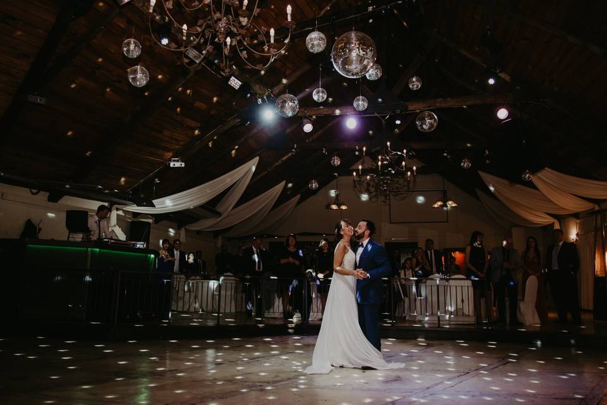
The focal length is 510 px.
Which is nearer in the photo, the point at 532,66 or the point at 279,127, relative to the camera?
the point at 532,66

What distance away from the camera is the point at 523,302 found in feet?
29.8

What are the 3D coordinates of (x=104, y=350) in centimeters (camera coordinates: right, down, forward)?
(-234, 173, 598)

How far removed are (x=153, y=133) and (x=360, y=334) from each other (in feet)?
21.6

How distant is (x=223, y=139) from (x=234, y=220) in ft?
8.59

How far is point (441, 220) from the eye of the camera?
18.0 m

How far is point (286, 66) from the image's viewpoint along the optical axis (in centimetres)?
1062

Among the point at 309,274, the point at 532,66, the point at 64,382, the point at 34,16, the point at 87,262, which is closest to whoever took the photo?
the point at 64,382

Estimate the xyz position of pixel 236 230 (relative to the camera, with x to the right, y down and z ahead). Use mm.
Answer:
(-2226, 930, 16828)

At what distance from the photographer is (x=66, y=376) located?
4.29 meters

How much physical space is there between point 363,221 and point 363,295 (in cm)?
78

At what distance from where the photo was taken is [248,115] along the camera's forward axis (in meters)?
10.6

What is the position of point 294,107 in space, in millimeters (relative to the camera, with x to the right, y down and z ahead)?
(-116, -1196, 6441)

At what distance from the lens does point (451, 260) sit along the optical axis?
523 inches

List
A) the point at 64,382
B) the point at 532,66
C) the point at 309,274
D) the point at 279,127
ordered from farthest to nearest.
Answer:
the point at 279,127, the point at 309,274, the point at 532,66, the point at 64,382

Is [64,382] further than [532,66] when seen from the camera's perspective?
No

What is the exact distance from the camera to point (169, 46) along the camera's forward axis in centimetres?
478

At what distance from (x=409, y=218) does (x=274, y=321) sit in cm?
1027

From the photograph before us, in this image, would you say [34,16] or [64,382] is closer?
[64,382]

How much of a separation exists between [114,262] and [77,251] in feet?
1.95

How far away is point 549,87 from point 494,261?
3326 millimetres

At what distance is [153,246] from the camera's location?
13930 mm

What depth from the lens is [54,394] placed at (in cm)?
357
